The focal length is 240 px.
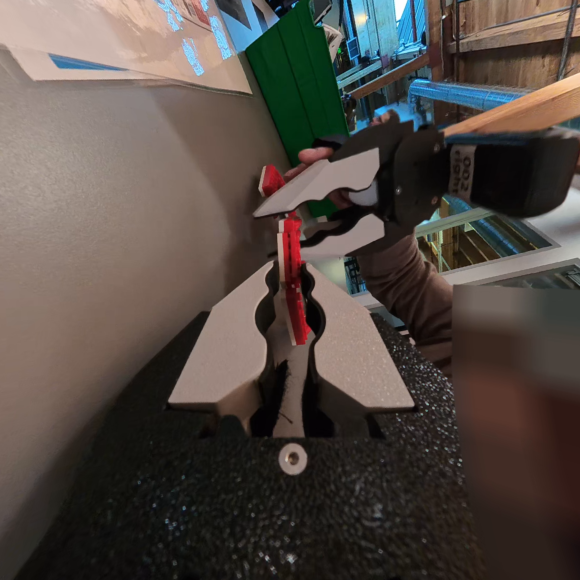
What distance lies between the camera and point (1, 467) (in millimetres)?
53

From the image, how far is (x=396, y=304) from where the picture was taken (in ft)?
1.500

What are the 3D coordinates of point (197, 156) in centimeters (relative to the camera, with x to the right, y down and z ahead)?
(-5.9, -8.6, 15.6)

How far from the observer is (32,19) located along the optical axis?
0.270 ft

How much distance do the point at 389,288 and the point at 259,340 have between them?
1.315ft

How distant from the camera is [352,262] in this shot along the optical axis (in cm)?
387.6

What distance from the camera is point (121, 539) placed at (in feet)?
0.130

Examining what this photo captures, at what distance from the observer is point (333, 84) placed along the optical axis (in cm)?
32.9

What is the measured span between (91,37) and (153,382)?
144 millimetres

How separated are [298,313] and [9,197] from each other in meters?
0.125

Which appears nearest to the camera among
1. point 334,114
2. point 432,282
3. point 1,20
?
point 1,20

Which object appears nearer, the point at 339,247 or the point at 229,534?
the point at 229,534

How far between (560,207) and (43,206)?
377.0 centimetres

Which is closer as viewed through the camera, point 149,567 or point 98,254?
point 149,567

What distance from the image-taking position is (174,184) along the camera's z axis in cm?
12.9

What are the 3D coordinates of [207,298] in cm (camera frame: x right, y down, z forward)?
(-4.4, 0.4, 13.1)

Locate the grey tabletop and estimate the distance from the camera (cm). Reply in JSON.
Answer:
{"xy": [125, 219], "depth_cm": 9.7}

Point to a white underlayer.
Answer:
(281, 263)

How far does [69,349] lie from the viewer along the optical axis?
6.9cm
